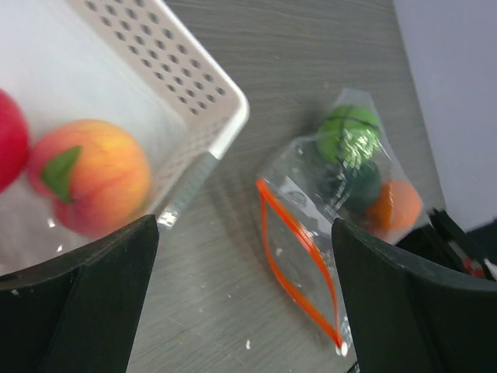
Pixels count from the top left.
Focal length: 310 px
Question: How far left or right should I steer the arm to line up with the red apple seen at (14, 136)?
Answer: 13.9 centimetres left

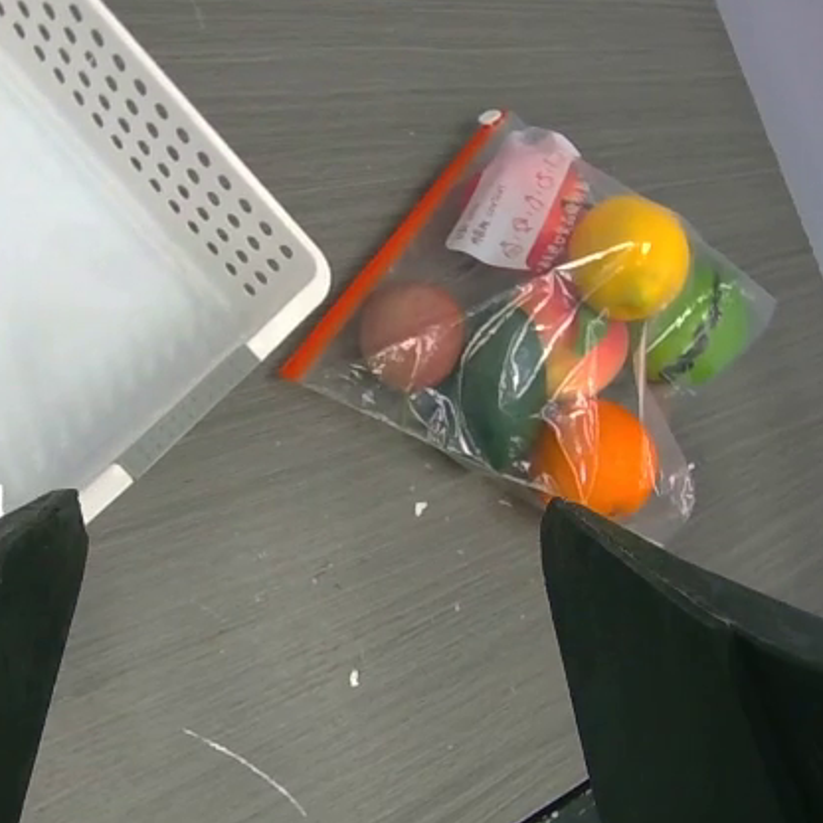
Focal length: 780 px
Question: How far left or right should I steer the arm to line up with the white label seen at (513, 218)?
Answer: 11.3 centimetres right

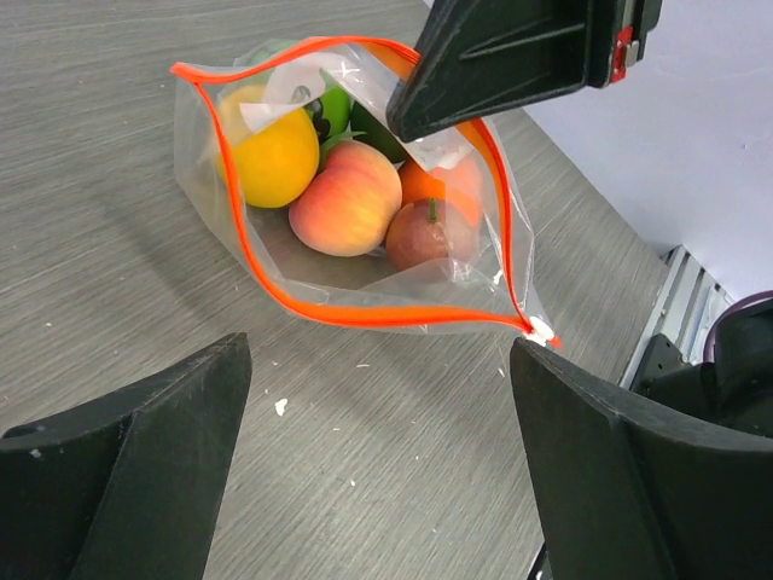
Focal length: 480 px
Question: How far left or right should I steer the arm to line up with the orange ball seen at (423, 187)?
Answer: 2.8 centimetres right

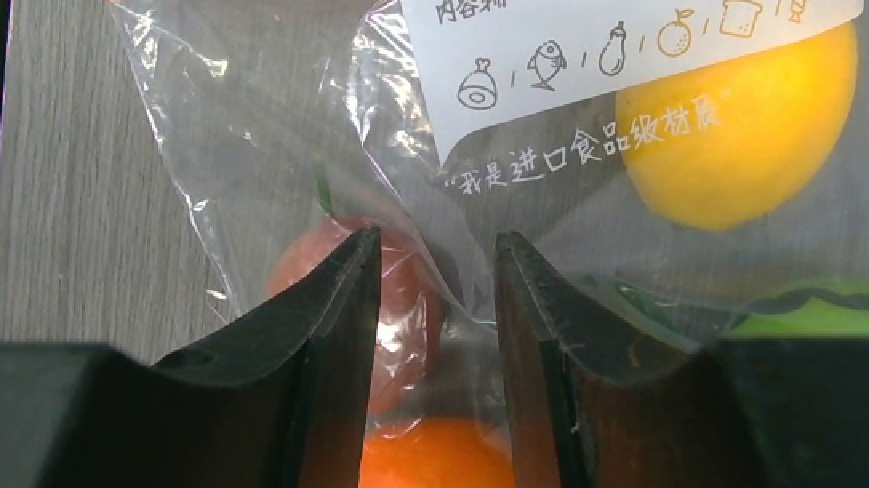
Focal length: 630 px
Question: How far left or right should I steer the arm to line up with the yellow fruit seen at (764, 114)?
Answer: 8.9 centimetres right

